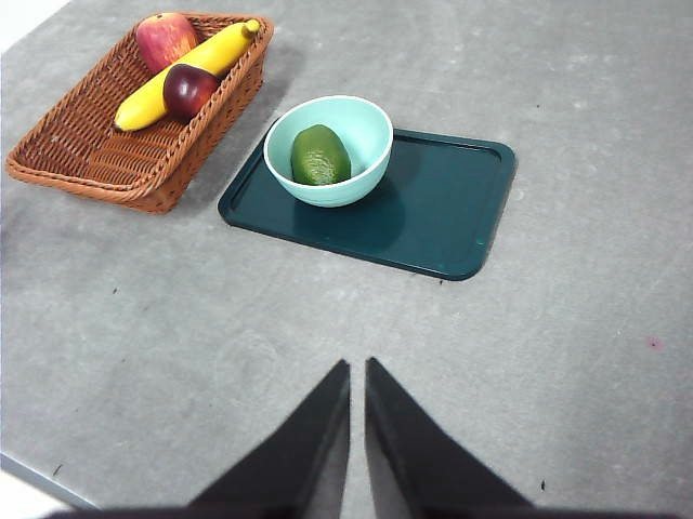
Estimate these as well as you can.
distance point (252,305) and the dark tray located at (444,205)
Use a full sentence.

The vector from point (252,305) to the dark tray located at (444,205) has a length of 197 millimeters.

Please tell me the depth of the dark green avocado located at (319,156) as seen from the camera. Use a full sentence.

The scene depth at the dark green avocado located at (319,156) is 453 millimeters.

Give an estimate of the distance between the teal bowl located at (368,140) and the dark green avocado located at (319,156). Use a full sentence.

The distance separating the teal bowl located at (368,140) and the dark green avocado located at (319,156) is roughly 56 millimeters.

